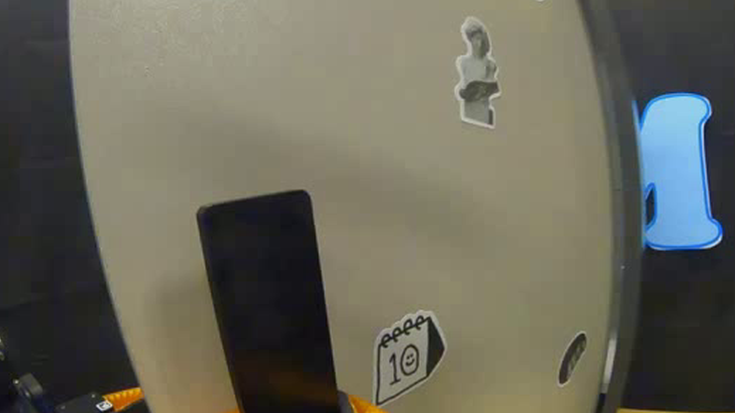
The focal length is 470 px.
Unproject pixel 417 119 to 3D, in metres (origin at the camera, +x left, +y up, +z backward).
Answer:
(-0.020, 0.038, -0.170)

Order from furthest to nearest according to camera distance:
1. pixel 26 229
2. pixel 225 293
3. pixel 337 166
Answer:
1. pixel 26 229
2. pixel 337 166
3. pixel 225 293

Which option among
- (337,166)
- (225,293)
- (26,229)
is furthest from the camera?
(26,229)

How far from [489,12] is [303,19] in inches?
4.40

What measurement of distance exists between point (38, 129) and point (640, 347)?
1.316 m

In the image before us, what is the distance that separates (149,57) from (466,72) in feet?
0.441

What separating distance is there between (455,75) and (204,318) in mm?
146

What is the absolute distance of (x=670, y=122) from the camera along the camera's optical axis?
0.627 meters

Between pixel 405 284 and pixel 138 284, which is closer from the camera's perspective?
pixel 138 284

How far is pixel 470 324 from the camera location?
194mm

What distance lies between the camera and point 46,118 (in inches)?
31.45

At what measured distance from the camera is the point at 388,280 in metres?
0.159

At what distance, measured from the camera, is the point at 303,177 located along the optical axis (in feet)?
0.458

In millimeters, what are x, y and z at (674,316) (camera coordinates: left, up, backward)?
(-551, -211, -646)

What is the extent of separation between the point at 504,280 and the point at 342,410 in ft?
0.402

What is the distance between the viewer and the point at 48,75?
79.7 centimetres

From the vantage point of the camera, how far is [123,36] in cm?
10.1

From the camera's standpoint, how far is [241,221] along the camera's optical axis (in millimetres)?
100

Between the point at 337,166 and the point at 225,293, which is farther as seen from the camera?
the point at 337,166

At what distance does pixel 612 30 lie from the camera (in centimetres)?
26.2

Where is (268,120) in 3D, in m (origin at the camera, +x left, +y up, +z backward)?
(0.030, 0.030, -0.133)

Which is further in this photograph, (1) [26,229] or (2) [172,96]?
(1) [26,229]

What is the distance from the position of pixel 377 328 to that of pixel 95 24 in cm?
14.2
